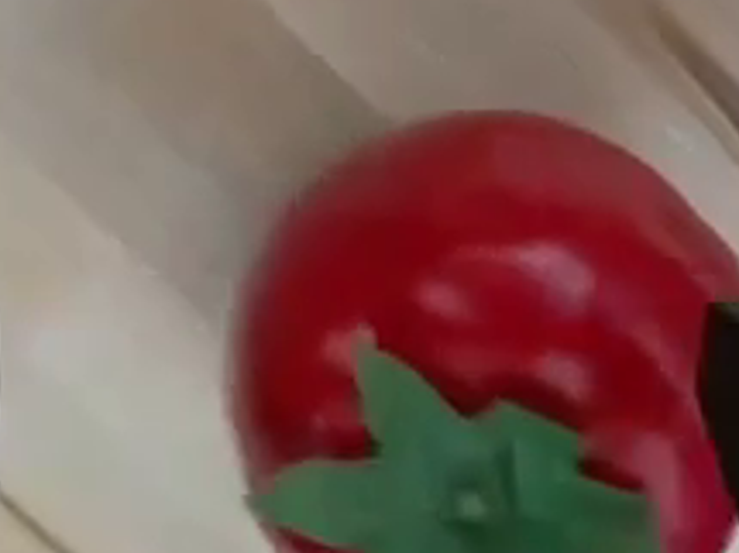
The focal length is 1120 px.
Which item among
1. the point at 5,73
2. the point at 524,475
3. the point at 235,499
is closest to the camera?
the point at 524,475

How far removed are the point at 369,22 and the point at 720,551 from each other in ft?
0.28

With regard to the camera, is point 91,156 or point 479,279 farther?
point 91,156

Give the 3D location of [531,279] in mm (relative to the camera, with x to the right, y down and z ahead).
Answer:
(18, 0, 128)

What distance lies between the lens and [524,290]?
0.419 ft

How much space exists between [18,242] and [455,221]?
0.268 feet

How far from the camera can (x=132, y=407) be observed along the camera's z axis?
0.19 meters

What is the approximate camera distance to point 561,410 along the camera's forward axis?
126 millimetres

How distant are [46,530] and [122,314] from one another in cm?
4.5

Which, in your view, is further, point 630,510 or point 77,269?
point 77,269

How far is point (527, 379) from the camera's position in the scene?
0.414 feet

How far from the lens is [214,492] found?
0.643ft

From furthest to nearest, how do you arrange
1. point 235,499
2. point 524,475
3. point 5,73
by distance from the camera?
point 235,499 > point 5,73 > point 524,475

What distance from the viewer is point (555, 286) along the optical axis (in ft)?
0.42

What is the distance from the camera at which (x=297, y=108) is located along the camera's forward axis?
0.17m

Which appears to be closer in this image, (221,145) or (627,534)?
(627,534)

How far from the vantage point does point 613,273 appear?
0.13m

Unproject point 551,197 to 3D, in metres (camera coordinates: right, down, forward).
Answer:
(0.021, -0.010, 0.134)

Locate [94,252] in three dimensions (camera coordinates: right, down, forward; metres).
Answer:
(-0.045, -0.004, 0.180)

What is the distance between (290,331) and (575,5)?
0.07 metres

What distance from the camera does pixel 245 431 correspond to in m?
0.15
